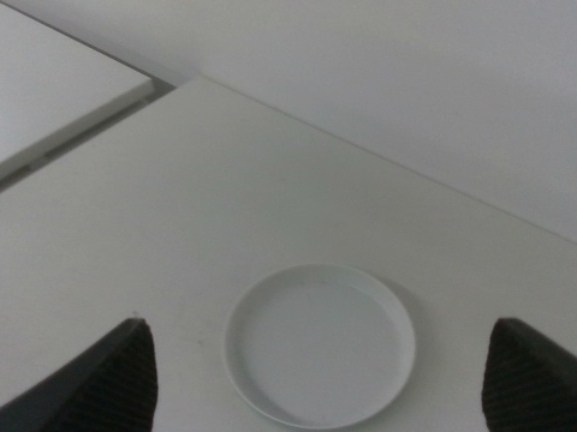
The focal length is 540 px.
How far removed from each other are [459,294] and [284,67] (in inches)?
15.73

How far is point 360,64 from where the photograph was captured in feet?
2.25

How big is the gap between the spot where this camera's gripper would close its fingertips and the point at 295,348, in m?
0.44

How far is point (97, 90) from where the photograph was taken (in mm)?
905

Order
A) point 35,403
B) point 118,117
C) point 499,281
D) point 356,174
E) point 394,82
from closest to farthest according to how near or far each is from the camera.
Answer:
point 35,403
point 499,281
point 394,82
point 356,174
point 118,117

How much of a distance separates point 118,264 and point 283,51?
14.46 inches

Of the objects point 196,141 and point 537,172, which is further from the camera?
point 196,141

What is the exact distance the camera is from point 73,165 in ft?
2.52

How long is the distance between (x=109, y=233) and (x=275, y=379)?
29.0 cm

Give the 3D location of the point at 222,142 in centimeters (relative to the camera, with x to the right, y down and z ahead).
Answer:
(-9.7, -10.9, 79.9)

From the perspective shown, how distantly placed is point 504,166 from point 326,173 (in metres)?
0.23

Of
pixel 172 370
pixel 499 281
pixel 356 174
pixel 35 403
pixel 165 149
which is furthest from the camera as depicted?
pixel 165 149

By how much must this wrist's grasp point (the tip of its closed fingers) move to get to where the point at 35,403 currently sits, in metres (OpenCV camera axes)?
(-0.044, -0.005, -0.038)

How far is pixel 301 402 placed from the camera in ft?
1.65

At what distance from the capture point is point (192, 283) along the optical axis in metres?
0.61

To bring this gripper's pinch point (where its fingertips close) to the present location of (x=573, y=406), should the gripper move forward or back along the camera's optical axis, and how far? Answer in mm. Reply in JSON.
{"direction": "back", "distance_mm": 33}

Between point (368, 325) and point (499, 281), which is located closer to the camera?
point (368, 325)

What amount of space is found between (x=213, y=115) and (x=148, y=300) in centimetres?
36.0

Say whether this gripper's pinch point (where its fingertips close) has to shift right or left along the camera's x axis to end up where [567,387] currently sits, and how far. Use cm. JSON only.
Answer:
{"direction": "right", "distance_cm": 3.9}

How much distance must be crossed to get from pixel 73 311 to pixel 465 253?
0.44 m

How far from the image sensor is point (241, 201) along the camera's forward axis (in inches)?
27.78

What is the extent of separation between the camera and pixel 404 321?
55.3 cm

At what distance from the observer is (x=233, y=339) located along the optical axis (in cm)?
54.7

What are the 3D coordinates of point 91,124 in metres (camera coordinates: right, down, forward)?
(-0.314, -0.147, 0.868)

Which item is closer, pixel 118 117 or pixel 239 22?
pixel 239 22

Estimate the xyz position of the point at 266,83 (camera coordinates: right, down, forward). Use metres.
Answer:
(-0.034, -0.201, 0.821)

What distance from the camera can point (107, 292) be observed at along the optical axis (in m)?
0.60
